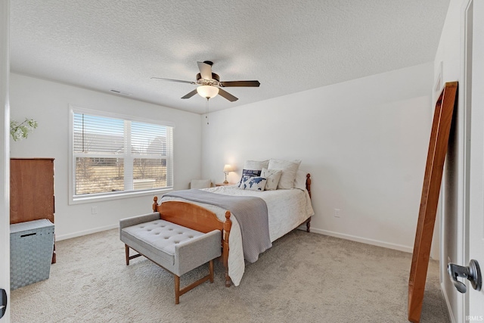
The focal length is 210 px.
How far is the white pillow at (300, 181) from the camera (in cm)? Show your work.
Endpoints: (300, 170), (300, 189)
True span: about 33.5 cm
Apparent span = 189 - 170 = 19 px
Distance = focal length * true span / apparent span = 210 * 33.5 / 19 = 370.3 cm
